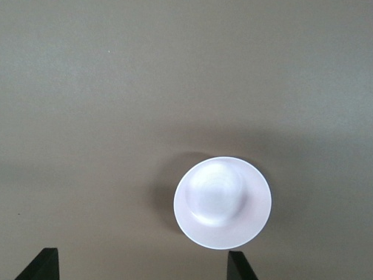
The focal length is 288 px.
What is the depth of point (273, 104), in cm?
37.0
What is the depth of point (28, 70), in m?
0.367
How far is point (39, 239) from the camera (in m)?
0.412
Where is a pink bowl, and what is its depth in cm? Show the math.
Location: (221, 202)
Opposite edges: (188, 237), (256, 169)
Size in pixels = √((256 − 188)² + (237 − 169)²) = 96 px
True size ≈ 12.1 cm
Distance from the camera = focal length × true size / size in pixels = 288 × 12.1 / 96 = 36.3 cm
